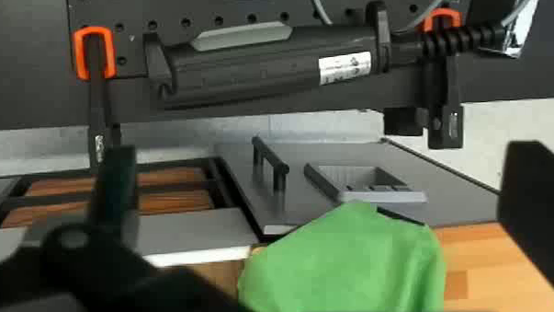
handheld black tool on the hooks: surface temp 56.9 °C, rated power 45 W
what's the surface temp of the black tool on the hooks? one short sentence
The black tool's surface temp is 56.9 °C.
Say how far the green cloth seen at (346, 262) is from the spot at (56, 41).
approximately 0.359 m
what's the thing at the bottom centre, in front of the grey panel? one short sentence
It's a green cloth.
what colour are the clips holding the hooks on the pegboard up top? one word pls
Orange
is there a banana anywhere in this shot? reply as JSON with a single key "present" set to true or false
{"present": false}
